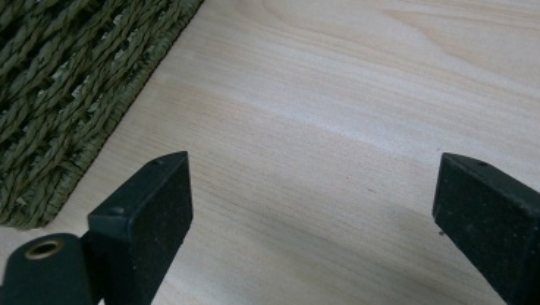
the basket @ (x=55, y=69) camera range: 5in.
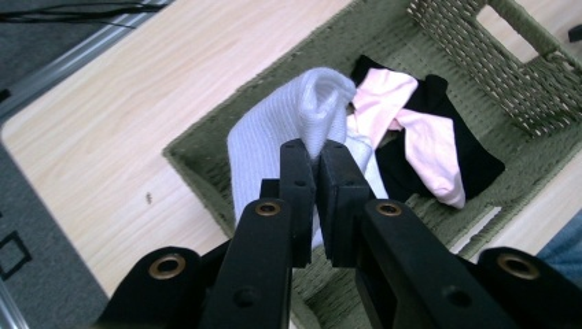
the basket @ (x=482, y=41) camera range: 15in.
